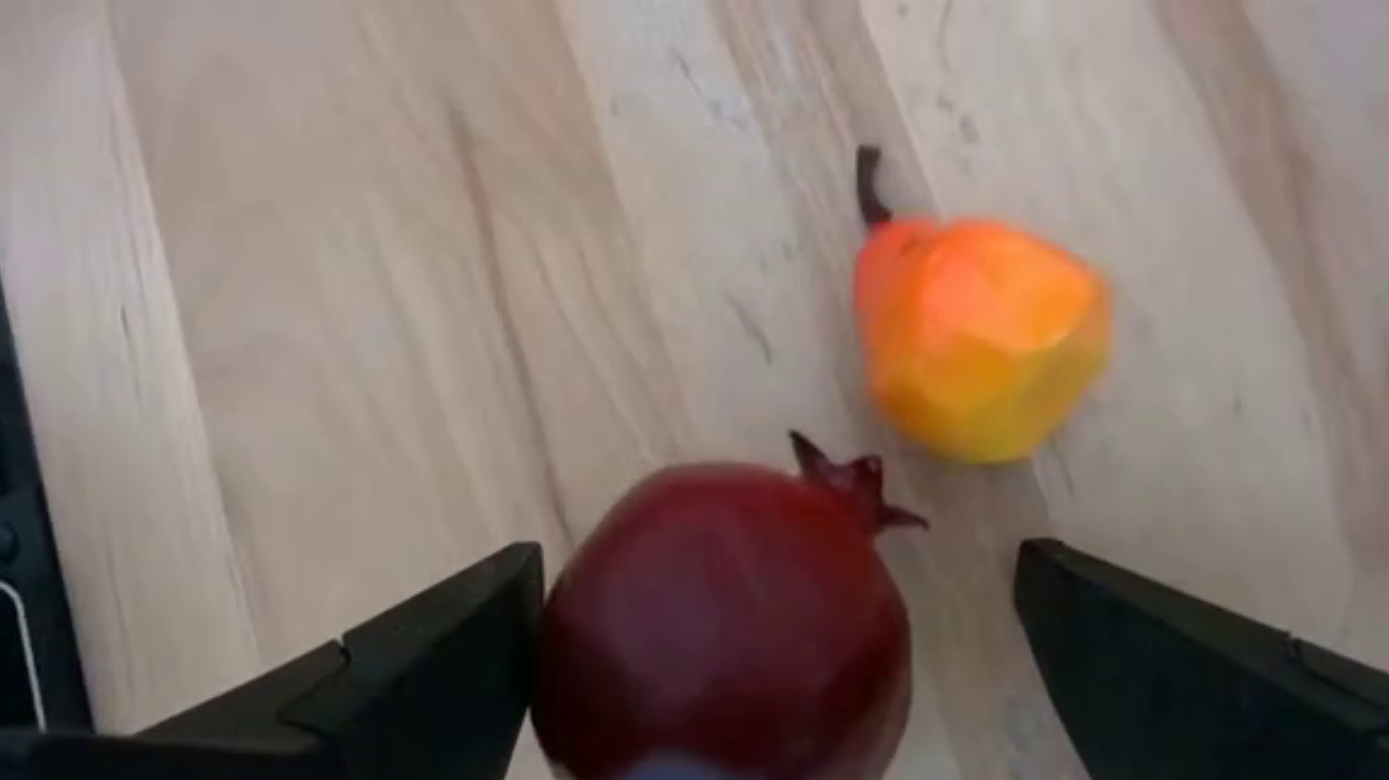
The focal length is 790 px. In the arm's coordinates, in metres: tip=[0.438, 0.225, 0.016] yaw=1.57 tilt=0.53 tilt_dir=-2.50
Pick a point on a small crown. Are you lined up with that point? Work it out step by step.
Small crown: at (853, 484)
Where the gripper would land: (779, 571)
Offset right in the picture ~ 0.009 m
Offset up in the picture ~ 0.012 m
Picture right, in the arm's axes = (cos(yaw), sin(yaw)) = (cos(1.57), sin(1.57)) = (0.001, 1.000)
Picture up, in the arm's axes = (-sin(yaw), cos(yaw)) = (-1.000, 0.001)
Move = offset right * picture right + offset up * picture up = 0.009 * (0.001, 1.000) + 0.012 * (-1.000, 0.001) = (-0.012, 0.009) m
New position = tip + move = (0.438, 0.225) + (-0.012, 0.009) = (0.426, 0.234) m
Distance to move = sqrt((-0.012)**2 + 0.009**2) = 0.015 m
Lined up (within 0.02 m)? 0.015 < 0.02, so yes
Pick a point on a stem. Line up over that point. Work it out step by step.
Stem: at (868, 182)
Where the gripper would land: (779, 571)
Offset right in the picture ~ 0.011 m
Offset up in the picture ~ 0.058 m
Picture right, in the arm's axes = (cos(yaw), sin(yaw)) = (cos(1.57), sin(1.57)) = (0.001, 1.000)
Picture up, in the arm's axes = (-sin(yaw), cos(yaw)) = (-1.000, 0.001)
Move = offset right * picture right + offset up * picture up = 0.011 * (0.001, 1.000) + 0.058 * (-1.000, 0.001) = (-0.058, 0.011) m
New position = tip + move = (0.438, 0.225) + (-0.058, 0.011) = (0.380, 0.236) m
Distance to move = sqrt((-0.058)**2 + 0.011**2) = 0.059 m
Lined up before the move (within 0.02 m)? 0.059 >= 0.02, so no
